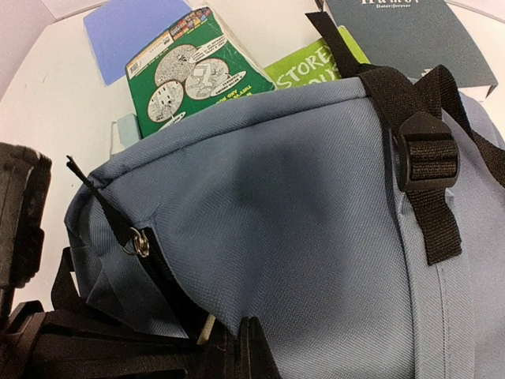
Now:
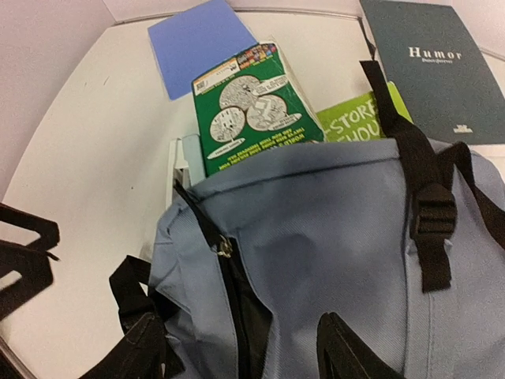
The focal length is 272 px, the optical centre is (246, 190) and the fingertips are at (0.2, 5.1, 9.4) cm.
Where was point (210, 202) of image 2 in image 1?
[119, 184]
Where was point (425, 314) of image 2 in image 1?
[435, 293]
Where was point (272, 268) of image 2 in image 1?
[208, 256]
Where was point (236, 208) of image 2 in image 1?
[151, 187]
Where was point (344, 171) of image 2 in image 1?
[294, 118]
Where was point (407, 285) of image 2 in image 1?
[406, 257]
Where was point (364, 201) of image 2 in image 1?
[327, 151]
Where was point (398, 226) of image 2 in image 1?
[378, 179]
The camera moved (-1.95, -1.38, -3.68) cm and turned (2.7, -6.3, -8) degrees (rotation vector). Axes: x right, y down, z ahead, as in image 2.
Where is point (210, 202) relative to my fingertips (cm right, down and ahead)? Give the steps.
Match in image 1: (119, 184)
Lens distortion: too large to triangulate
Depth by eye: about 17.8 cm
Right of the camera = (x - centre x) * depth / focal length = (210 - 246) * 17.8 / 272 = -2.4 cm
Down from the camera = (y - centre y) * depth / focal length = (202 - 190) * 17.8 / 272 = 0.8 cm
Offset = (right, down, depth) - fingertips = (-2.4, 0.8, 17.8) - (0.2, 5.1, 9.4) = (-2.6, -4.3, 8.4) cm
Between the fingers? no
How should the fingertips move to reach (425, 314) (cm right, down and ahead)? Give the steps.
Match in image 1: (435, 293)
Lens distortion: too large to triangulate
Depth by eye: about 14.2 cm
Right of the camera: about 12.0 cm
Down from the camera: about 8.4 cm
Offset = (right, down, depth) - fingertips = (12.0, 8.4, 14.2) - (0.2, 5.1, 9.4) = (11.8, 3.3, 4.8) cm
Between the fingers? no
